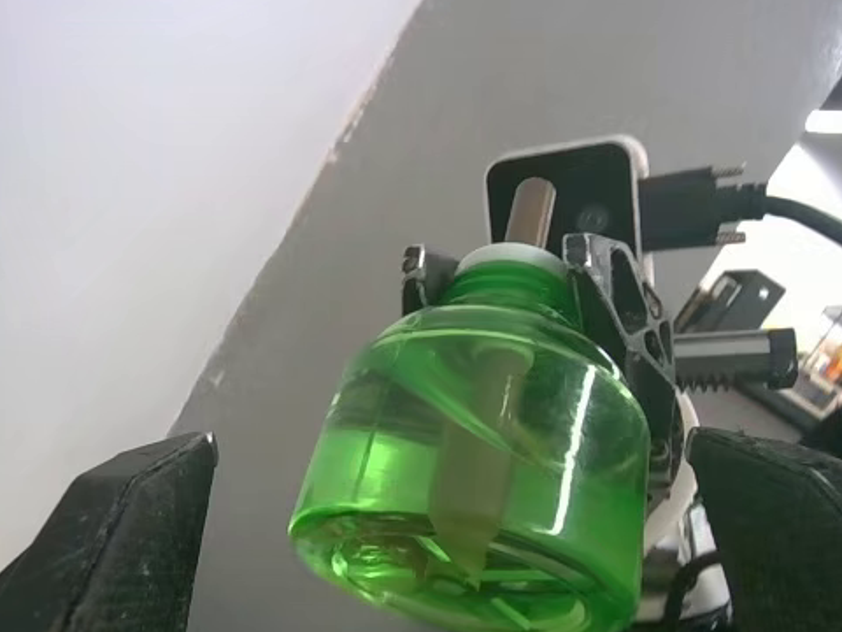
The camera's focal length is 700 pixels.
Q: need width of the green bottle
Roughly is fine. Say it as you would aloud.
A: five centimetres
